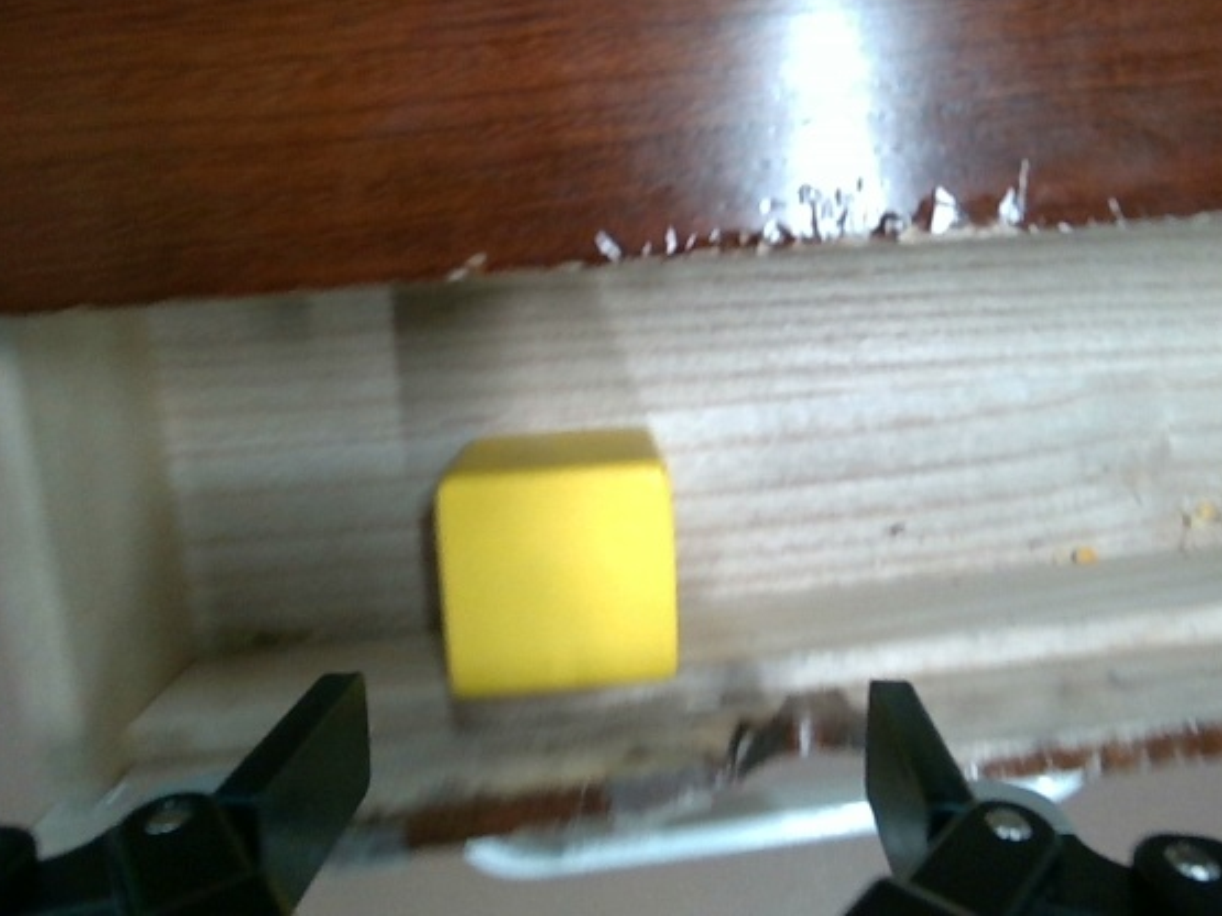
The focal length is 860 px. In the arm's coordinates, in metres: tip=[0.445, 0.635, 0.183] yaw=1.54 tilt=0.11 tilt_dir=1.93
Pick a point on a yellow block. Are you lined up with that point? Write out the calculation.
Yellow block: pixel (555, 536)
Spot straight below the gripper: (619, 644)
Offset right in the image ≈ -0.013 m
Offset up in the image ≈ 0.026 m
Image right, in the arm's axes = (cos(yaw), sin(yaw)) = (cos(1.54), sin(1.54)) = (0.031, 1.000)
Image up, in the arm's axes = (-sin(yaw), cos(yaw)) = (-1.000, 0.031)
Move = offset right * image right + offset up * image up = -0.013 * (0.031, 1.000) + 0.026 * (-1.000, 0.031) = (-0.026, -0.012) m
Goal = tip + move = (0.445, 0.635) + (-0.026, -0.012) = (0.419, 0.623) m
Length of the move = sqrt((-0.026)^2 + (-0.012)^2) = 0.029 m
Lined up (within 0.02 m)? 0.029 >= 0.02, so no
